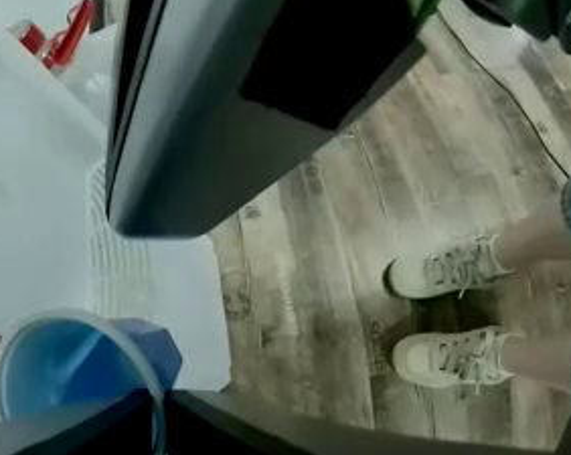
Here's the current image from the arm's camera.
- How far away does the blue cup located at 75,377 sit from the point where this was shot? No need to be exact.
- Around 4 inches.
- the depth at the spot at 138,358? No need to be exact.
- Around 4 inches.
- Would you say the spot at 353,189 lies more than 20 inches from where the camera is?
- Yes.
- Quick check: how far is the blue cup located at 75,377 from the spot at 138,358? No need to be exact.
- Around 2 inches.
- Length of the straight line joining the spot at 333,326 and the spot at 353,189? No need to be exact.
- Around 12 inches.
